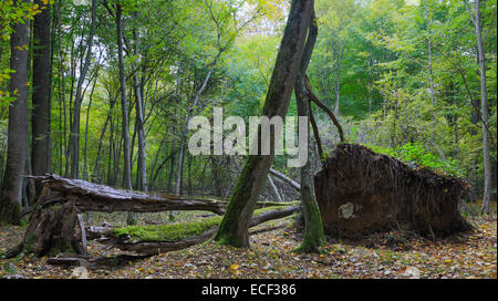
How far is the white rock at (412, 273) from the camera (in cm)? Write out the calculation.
Edges: (403, 272), (420, 272)
Real size ~ 19.1 cm
Size in pixels = 420 - 403 = 17 px
Focal length ~ 290 px
Distance = focal length * real size / size in pixels = 290 * 19.1 / 17 = 325.8 cm
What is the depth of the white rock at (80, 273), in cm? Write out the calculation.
Edges: (70, 274), (88, 274)
Real size ~ 26.6 cm
Size in pixels = 88 - 70 = 18 px
Distance = focal length * real size / size in pixels = 290 * 26.6 / 18 = 428.6 cm
